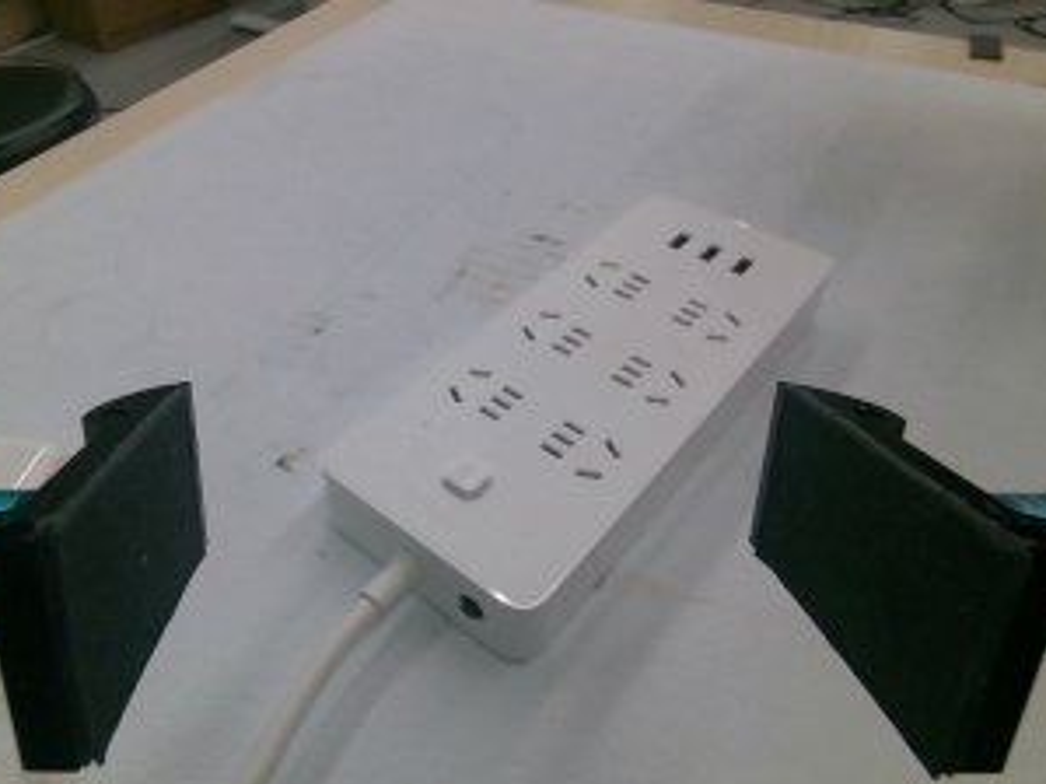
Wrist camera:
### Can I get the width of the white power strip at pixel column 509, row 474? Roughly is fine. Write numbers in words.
nine centimetres

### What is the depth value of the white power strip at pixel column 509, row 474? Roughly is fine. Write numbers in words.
twenty-four centimetres

